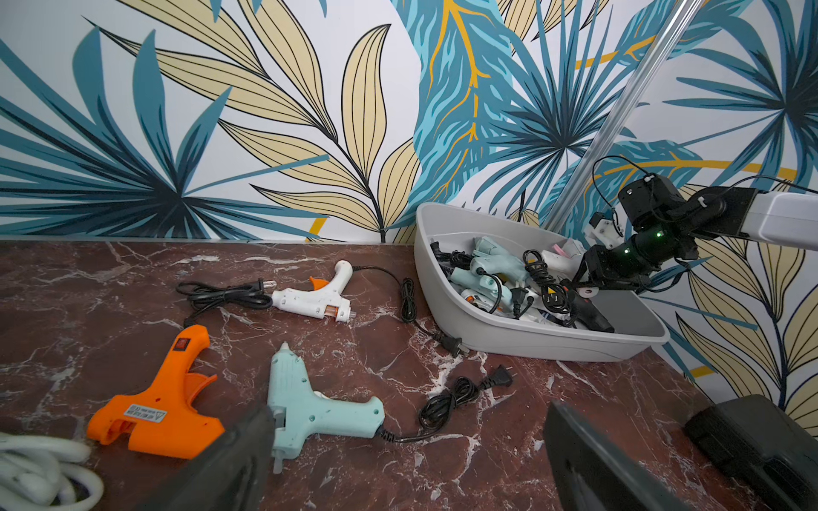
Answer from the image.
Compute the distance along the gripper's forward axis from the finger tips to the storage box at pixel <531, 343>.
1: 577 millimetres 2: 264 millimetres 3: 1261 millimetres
2
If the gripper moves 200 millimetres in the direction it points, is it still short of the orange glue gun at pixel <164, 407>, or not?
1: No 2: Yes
1
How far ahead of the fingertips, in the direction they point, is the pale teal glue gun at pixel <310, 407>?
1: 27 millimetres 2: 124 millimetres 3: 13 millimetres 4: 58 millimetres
2
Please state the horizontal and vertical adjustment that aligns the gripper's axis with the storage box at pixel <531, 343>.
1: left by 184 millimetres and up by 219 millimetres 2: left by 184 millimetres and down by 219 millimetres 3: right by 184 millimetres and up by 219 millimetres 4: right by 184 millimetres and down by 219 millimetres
4
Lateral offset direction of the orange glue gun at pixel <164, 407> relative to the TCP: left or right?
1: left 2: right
1
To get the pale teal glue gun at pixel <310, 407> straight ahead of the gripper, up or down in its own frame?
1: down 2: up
1
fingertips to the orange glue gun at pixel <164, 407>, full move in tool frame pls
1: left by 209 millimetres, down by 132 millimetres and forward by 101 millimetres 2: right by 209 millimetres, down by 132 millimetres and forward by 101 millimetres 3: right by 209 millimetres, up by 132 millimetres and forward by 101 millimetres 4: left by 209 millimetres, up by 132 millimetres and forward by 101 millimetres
1
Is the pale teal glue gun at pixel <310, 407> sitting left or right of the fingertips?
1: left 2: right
1
